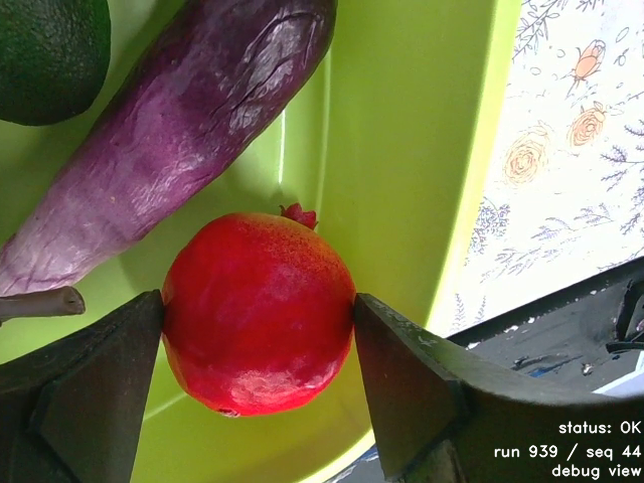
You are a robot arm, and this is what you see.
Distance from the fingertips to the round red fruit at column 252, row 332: 2.1 cm.
